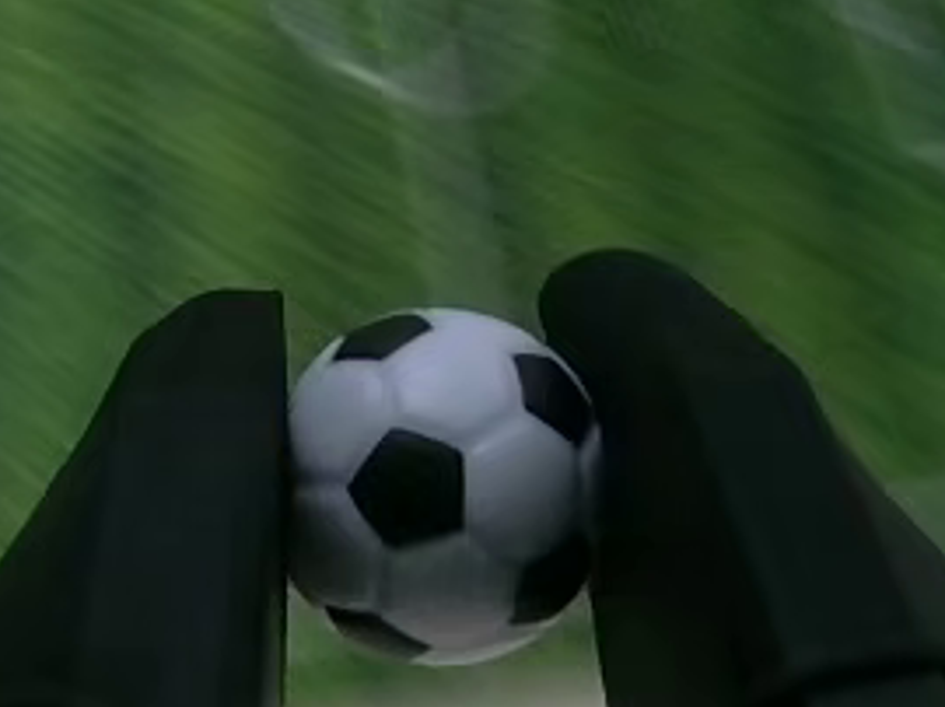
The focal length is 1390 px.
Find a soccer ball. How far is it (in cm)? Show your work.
Location: (442, 484)
Edges: (439, 663), (447, 310)
Size in pixels = sqrt((447 - 439)^2 + (663 - 310)^2) = 353 px
Actual size: about 2.2 cm
Depth = focal length * actual size / size in pixels = 1390 * 2.2 / 353 = 8.7 cm
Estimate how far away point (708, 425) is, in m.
0.07
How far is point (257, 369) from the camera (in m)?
0.08
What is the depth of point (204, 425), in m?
0.07
